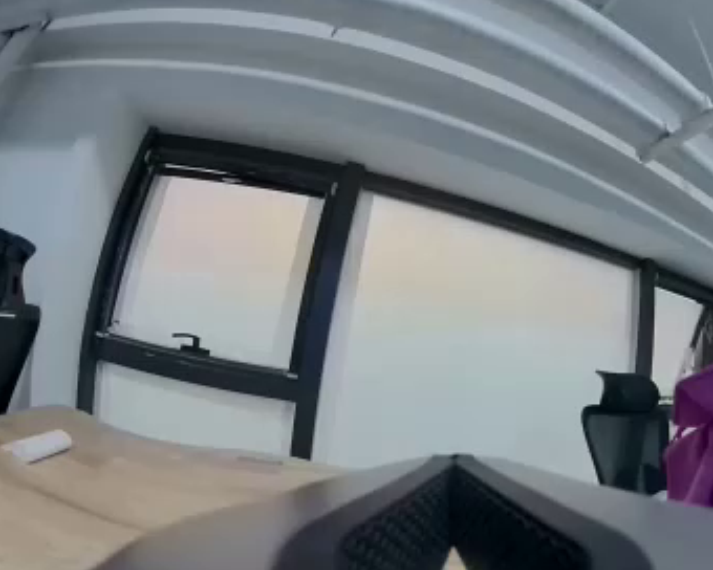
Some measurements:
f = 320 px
Please estimate how far the surface at [506, 225] lies from the surface at [202, 158]. In m, please. Return JSON. Answer: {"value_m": 1.32}
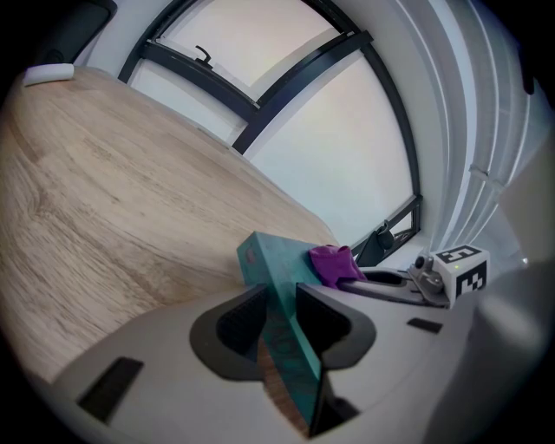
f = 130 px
Please estimate how far the surface at [267, 340] lies from the surface at [168, 199]. In m, please. Return JSON. Answer: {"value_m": 0.17}
